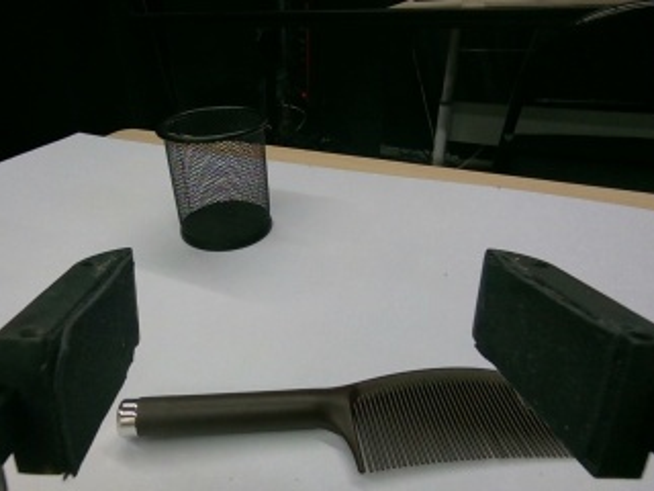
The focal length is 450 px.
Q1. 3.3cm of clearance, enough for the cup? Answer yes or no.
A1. No

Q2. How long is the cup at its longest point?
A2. 12.6cm

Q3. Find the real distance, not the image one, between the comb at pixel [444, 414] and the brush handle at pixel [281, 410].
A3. 8.0cm

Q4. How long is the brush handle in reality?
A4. 11.1cm

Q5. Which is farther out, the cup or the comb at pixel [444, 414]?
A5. The cup

